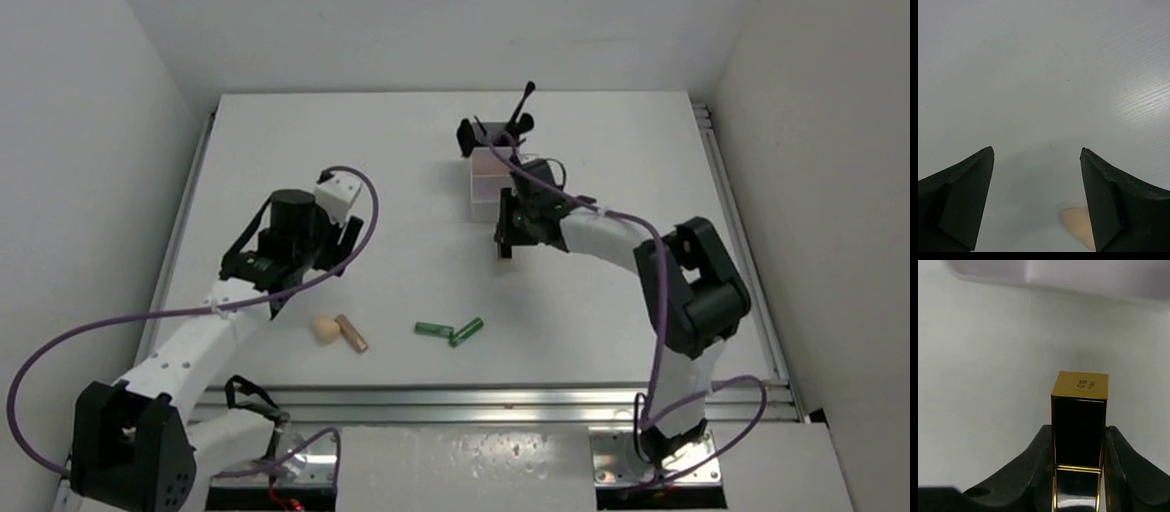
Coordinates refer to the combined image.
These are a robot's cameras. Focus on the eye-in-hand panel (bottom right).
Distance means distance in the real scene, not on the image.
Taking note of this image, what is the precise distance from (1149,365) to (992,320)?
9.7 cm

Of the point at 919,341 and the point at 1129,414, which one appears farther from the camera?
the point at 919,341

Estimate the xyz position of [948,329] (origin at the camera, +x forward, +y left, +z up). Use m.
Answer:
(0.205, 0.060, 0.036)

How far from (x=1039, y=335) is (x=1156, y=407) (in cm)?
7.9

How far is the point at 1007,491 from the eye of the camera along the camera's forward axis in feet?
0.25

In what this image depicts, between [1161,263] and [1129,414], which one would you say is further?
[1129,414]

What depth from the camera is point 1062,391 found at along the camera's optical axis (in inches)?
4.94

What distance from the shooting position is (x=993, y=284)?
18.8cm

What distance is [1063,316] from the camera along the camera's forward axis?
17.6 centimetres

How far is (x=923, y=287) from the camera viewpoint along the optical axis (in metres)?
0.20

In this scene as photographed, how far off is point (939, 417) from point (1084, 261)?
0.14 metres

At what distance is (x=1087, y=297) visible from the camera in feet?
0.56

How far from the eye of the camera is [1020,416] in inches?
7.84

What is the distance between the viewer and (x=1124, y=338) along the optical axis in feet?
0.55

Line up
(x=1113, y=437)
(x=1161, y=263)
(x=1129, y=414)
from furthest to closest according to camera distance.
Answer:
(x=1129, y=414) → (x=1161, y=263) → (x=1113, y=437)

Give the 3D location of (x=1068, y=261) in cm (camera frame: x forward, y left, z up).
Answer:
(16.8, -1.3, 6.7)

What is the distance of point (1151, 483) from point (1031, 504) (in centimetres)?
3.1
